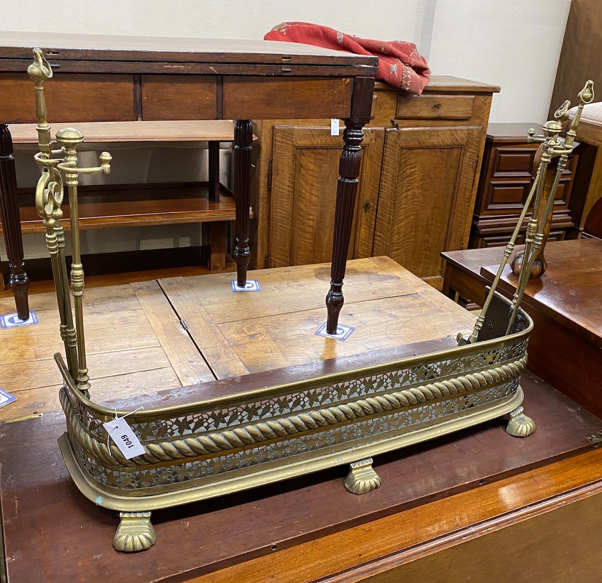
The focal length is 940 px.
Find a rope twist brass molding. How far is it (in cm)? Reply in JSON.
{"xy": [285, 423], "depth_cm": 168.1}
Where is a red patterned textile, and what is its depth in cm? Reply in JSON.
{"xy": [387, 54], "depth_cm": 323.9}
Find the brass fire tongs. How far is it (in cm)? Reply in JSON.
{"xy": [54, 220], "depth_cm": 151.5}
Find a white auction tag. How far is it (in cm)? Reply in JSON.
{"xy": [124, 437], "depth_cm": 156.0}
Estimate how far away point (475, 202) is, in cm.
377.7
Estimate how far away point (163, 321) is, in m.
2.480
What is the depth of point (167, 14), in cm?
336.5
